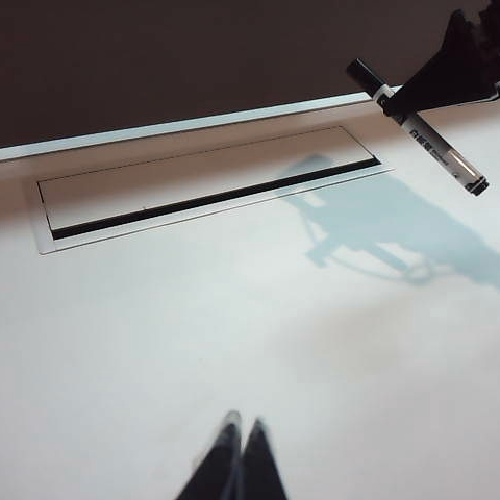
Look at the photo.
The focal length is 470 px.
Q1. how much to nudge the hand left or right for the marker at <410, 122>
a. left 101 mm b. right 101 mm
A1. b

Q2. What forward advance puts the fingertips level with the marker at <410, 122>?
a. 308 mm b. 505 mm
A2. a

